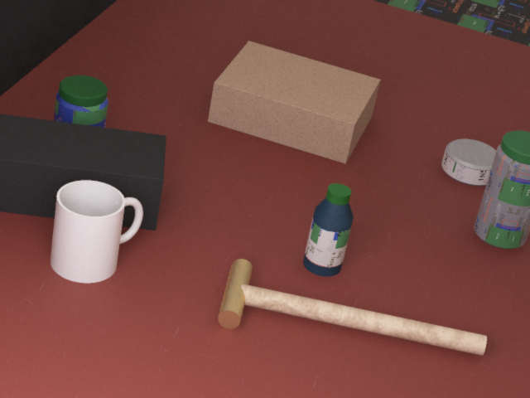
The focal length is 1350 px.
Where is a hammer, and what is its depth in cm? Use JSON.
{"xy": [336, 314], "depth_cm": 162.3}
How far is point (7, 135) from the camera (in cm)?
172.9
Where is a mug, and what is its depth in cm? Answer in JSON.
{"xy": [89, 237], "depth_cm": 159.1}
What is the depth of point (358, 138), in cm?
202.1
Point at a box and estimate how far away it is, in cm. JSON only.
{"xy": [294, 101], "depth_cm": 196.4}
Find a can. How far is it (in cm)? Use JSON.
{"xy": [469, 162], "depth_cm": 196.7}
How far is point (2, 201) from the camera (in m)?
1.713
